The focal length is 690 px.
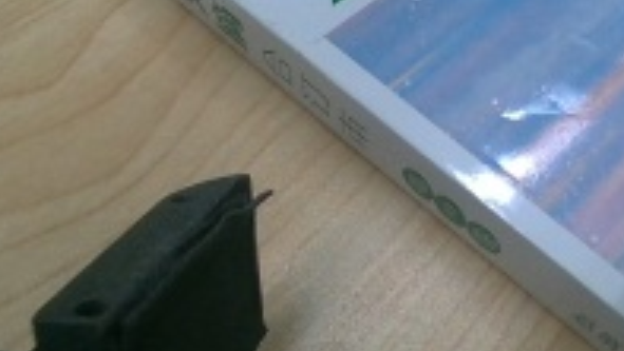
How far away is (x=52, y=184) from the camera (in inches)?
5.20

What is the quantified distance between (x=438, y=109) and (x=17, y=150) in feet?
0.252

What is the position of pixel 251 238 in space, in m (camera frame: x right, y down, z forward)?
(-0.007, 0.008, 0.089)

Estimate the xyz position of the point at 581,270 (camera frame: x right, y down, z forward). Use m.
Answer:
(0.040, 0.014, 0.097)

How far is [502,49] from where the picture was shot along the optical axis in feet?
0.384

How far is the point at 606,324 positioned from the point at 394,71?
54 millimetres

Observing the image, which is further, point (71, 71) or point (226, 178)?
point (71, 71)

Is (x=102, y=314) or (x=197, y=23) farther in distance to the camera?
(x=197, y=23)

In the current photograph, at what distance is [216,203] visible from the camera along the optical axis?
0.083m

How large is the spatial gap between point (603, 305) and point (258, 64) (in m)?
0.078

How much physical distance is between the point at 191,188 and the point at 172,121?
52 millimetres

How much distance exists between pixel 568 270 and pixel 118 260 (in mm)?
62

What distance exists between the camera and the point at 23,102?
0.464 feet

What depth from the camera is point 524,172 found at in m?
0.105

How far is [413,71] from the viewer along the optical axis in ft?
0.382

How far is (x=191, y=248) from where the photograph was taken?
0.076 metres

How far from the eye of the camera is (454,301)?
114 mm

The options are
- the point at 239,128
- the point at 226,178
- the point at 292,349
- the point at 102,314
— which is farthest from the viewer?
the point at 239,128

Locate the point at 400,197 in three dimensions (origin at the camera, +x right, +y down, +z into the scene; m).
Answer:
(0.016, 0.004, 0.124)

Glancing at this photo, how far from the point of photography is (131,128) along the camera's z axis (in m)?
0.137

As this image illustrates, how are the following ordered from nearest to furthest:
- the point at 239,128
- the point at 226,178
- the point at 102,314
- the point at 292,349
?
the point at 102,314 → the point at 226,178 → the point at 292,349 → the point at 239,128

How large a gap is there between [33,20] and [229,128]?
0.161 feet

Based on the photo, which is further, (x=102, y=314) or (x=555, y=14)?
(x=555, y=14)
